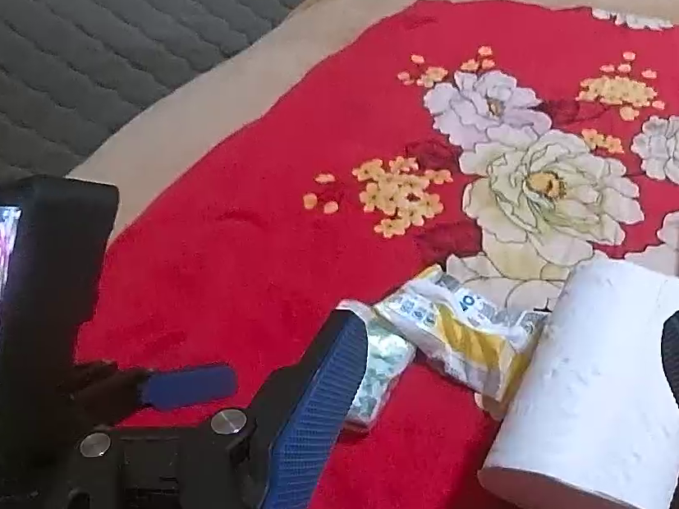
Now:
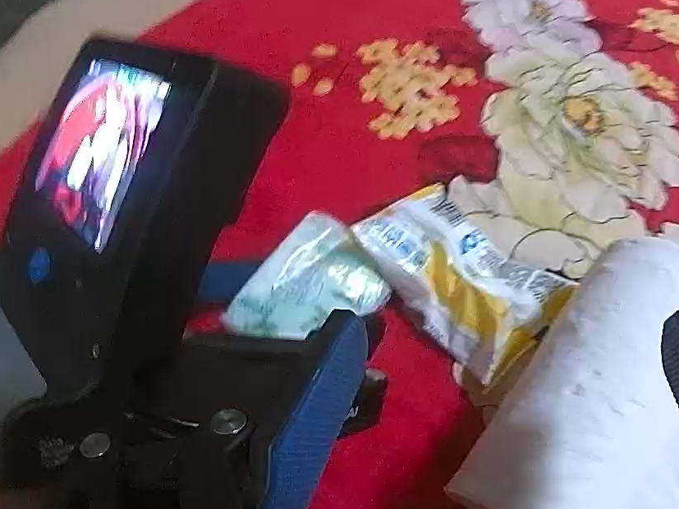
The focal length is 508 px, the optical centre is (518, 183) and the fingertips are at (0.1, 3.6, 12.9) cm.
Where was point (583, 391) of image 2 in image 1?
[557, 373]
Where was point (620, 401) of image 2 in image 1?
[585, 373]
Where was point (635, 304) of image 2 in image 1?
[586, 306]
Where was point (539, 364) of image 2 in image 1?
[530, 370]
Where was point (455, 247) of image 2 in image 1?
[457, 306]
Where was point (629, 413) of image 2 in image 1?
[593, 381]
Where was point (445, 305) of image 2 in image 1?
[457, 350]
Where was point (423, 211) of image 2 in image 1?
[427, 285]
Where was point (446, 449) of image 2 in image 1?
[477, 454]
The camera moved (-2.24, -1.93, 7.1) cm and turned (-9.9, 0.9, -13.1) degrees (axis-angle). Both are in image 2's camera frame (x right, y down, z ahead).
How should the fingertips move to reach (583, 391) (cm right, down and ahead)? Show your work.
Match in image 1: (557, 373)
Lens distortion: large, but it has little effect on this depth
Corrected for the turn = (557, 373) rotated by (9.9, -0.9, 13.1) degrees = (515, 282)
Shift in y = 282 − 391 = -109 px
Pixels from centre = 282 − 183 = 99 px
Depth = (focal length × move down − pixels from centre × move ahead) / shift = (508 × (-1.93) − 99 × 7.1) / (-109) = (-980.44 − 702.9) / (-109) = -1683.34 / (-109) = 15.4 cm
Right of the camera ≈ 2.1 cm
Down from the camera ≈ 6.7 cm
From the fingertips = (right, down, depth) − fingertips = (2.1, 6.7, 15.4) − (0.1, 3.6, 12.9) = (2.0, 3.1, 2.5) cm
Would closing now pinch that exact spot? no
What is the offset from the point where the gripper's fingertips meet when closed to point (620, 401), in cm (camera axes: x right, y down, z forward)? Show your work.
Match in image 1: (585, 373)
Lens distortion: large, but it has little effect on this depth
Corrected for the turn = (585, 373) rotated by (9.9, -0.9, 13.1) degrees = (541, 287)
Shift in y = 287 − 401 = -114 px
Pixels from centre = 287 − 183 = 104 px
Depth = (focal length × move down − pixels from centre × move ahead) / shift = (508 × (-1.93) − 104 × 7.1) / (-114) = (-980.44 − 738.4) / (-114) = -1718.84 / (-114) = 15.1 cm
Right of the camera ≈ 3.3 cm
Down from the camera ≈ 7.0 cm
From the fingertips = (right, down, depth) − fingertips = (3.3, 7.0, 15.1) − (0.1, 3.6, 12.9) = (3.2, 3.4, 2.2) cm
Would closing now pinch that exact spot? no
